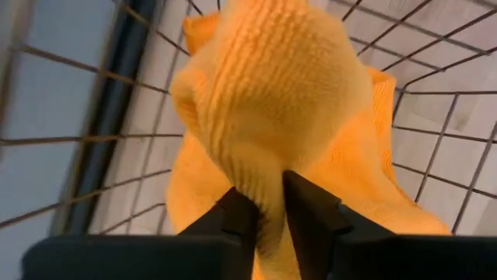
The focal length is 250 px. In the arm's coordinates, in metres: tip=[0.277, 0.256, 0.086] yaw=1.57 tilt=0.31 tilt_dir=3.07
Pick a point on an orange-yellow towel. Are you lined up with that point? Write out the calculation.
Orange-yellow towel: pixel (283, 104)
Spot straight below the gripper: (273, 186)
Offset right in the picture ≈ 0.002 m
Offset up in the picture ≈ 0.034 m
Picture right, in the arm's axes = (cos(yaw), sin(yaw)) = (cos(1.57), sin(1.57)) = (0.001, 1.000)
Picture up, in the arm's axes = (-sin(yaw), cos(yaw)) = (-1.000, 0.001)
Move = offset right × picture right + offset up × picture up = 0.002 × (0.001, 1.000) + 0.034 × (-1.000, 0.001) = (-0.034, 0.002) m
Target = tip + move = (0.277, 0.256) + (-0.034, 0.002) = (0.243, 0.258) m
Length of the move = √((-0.034)² + 0.002²) = 0.034 m
Lined up (within 0.02 m)? 0.034 ≥ 0.02, so no
